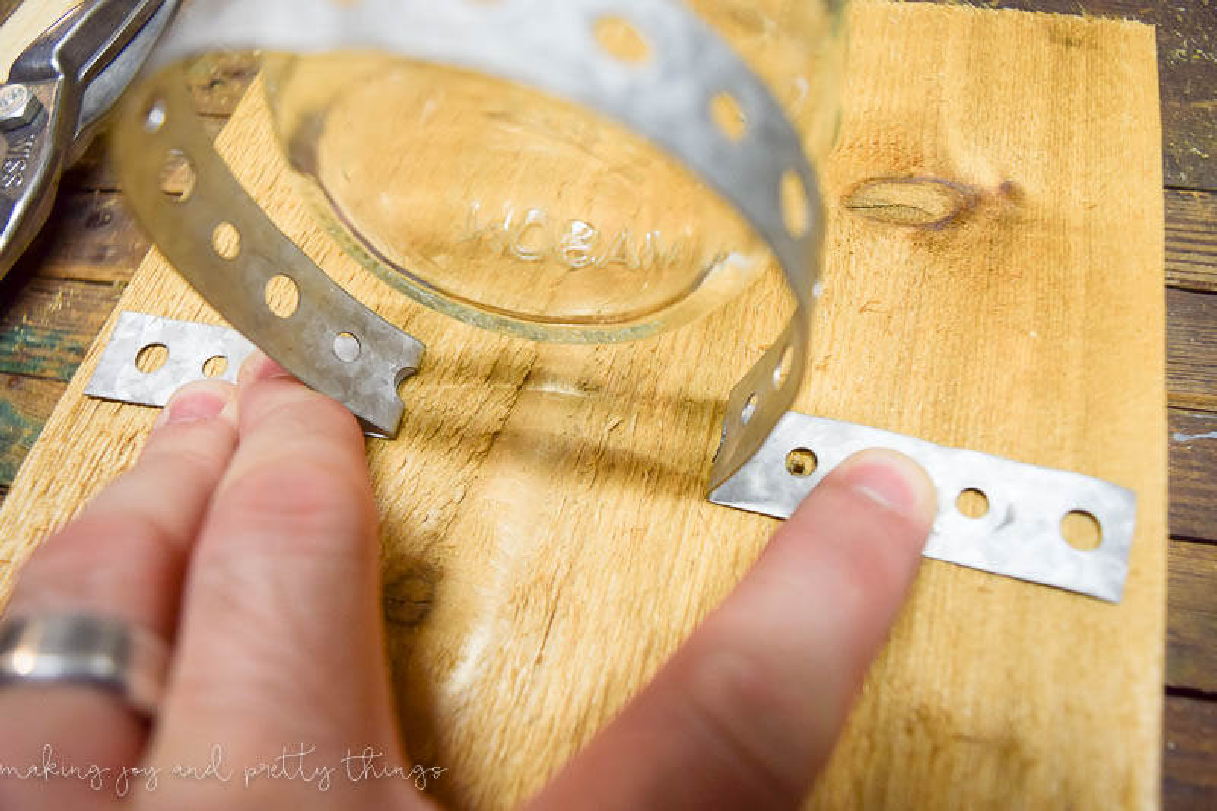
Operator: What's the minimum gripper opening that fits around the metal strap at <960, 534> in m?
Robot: 0.018 m
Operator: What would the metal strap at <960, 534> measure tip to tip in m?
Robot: 0.064 m
